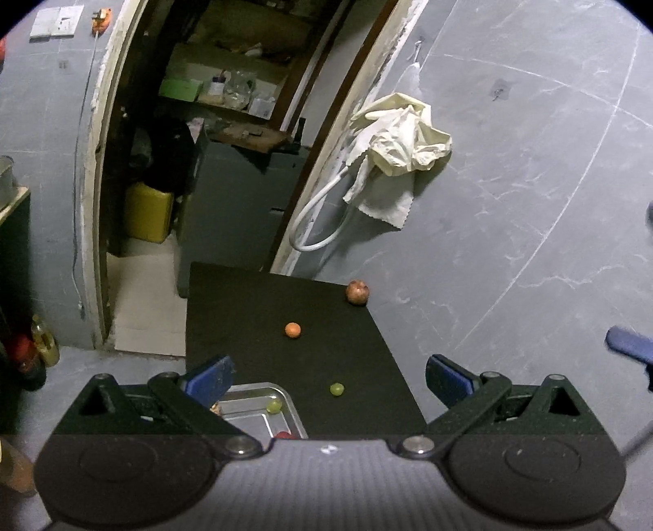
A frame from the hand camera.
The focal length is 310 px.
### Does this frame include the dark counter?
Yes.

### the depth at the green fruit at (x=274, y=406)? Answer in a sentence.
Seen from the camera, the green fruit at (x=274, y=406) lies at a depth of 469 mm.

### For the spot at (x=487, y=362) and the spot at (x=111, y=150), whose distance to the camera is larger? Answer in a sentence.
Of the spot at (x=487, y=362) and the spot at (x=111, y=150), the one with the larger depth is the spot at (x=111, y=150).

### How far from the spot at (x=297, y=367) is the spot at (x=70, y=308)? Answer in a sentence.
As the crow flies, the spot at (x=70, y=308) to the spot at (x=297, y=367) is 996 mm.

